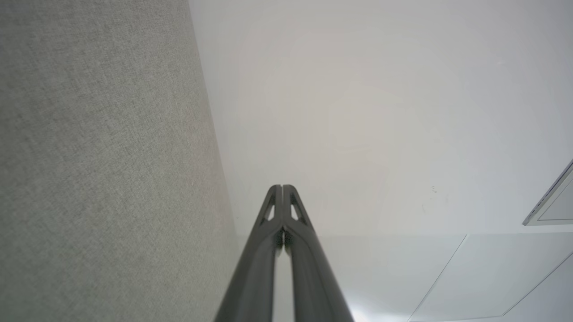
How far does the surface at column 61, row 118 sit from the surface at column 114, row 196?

6.9 cm

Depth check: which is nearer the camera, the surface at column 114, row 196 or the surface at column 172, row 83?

The surface at column 114, row 196

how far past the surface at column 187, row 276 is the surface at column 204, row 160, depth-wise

6.6 cm

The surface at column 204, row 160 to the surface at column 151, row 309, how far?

20.1 cm

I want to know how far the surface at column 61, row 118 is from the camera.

12.9 cm

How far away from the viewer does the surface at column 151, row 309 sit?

21.1 cm

